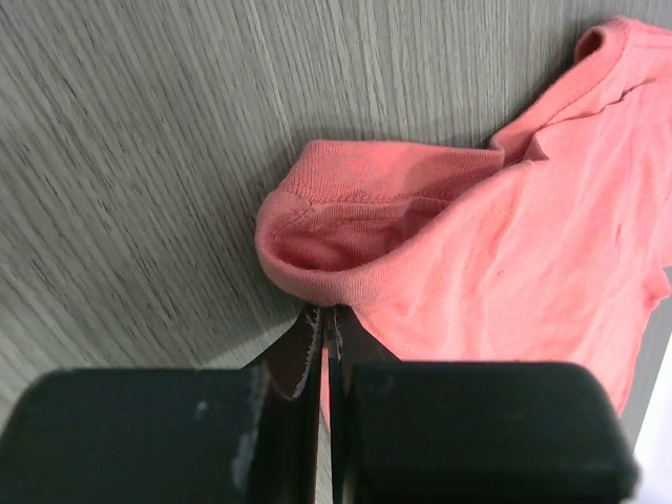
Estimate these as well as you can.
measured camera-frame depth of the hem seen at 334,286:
0.13 meters
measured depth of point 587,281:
0.26 meters
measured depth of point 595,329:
0.30 meters
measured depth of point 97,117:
0.09 meters
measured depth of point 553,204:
0.21 meters
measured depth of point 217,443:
0.03 meters
